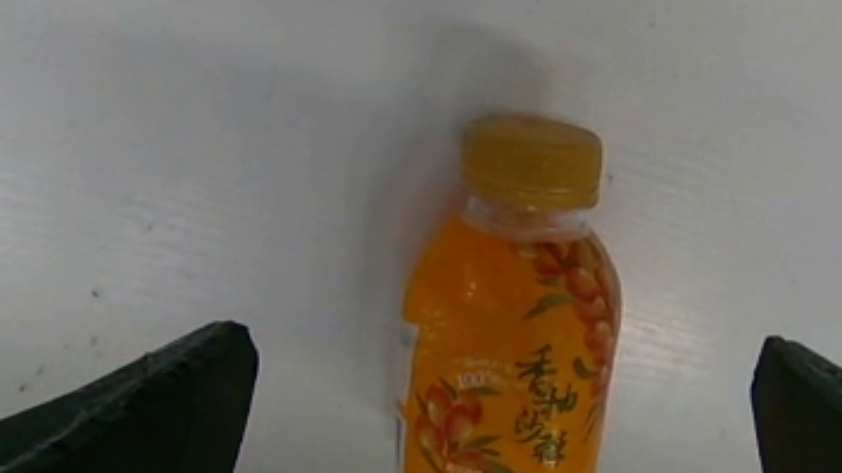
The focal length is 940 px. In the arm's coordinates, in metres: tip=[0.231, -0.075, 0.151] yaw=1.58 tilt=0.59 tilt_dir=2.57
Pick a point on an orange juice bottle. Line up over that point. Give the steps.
Orange juice bottle: pixel (514, 303)
Going straight down, the gripper lands at: (353, 125)
Gap right in the picture ≈ 0.033 m
Gap up in the picture ≈ -0.040 m
Picture right, in the arm's axes = (cos(yaw), sin(yaw)) = (cos(1.58), sin(1.58)) = (-0.009, 1.000)
Picture up, in the arm's axes = (-sin(yaw), cos(yaw)) = (-1.000, -0.009)
Move = gap right × picture right + gap up × picture up = 0.033 × (-0.009, 1.000) + (-0.040) × (-1.000, -0.009) = (0.040, 0.033) m
Target = tip + move = (0.231, -0.075) + (0.040, 0.033) = (0.271, -0.042) m
Length of the move = √(0.040² + 0.033²) = 0.052 m
Lined up to begin with (within 0.02 m)? 0.052 ≥ 0.02, so no
